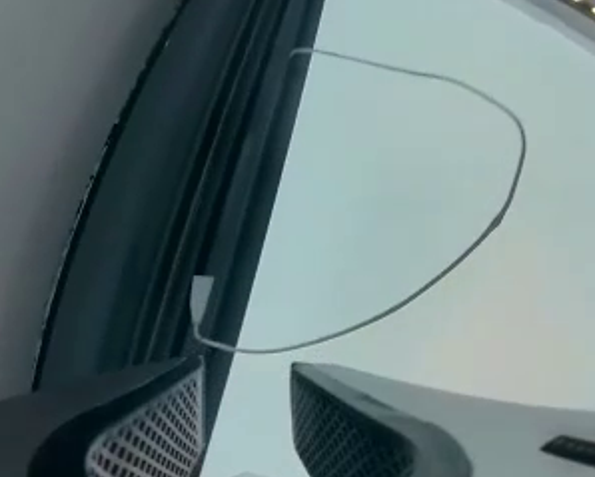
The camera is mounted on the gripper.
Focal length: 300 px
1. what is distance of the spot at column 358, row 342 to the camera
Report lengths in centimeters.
roughly 25.9cm
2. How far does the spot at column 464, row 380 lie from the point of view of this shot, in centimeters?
roughly 26.2cm
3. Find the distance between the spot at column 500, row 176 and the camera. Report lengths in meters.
roughly 0.301m
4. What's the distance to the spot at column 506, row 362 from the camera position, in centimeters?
roughly 26.8cm
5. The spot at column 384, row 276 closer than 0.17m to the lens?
no
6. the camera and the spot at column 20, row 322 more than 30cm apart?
no
